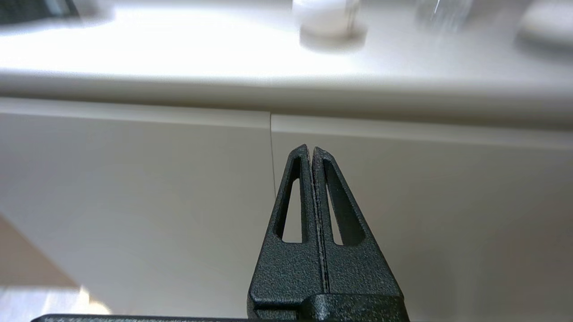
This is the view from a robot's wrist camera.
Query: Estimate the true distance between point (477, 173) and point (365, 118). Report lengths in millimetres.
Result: 141 mm
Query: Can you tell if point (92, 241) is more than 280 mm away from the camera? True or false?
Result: true
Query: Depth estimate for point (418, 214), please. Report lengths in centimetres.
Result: 36.9 cm
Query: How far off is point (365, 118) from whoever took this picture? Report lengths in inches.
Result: 11.7 in
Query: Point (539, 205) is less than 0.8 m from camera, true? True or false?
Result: true
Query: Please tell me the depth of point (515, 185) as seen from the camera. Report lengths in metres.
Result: 0.319 m
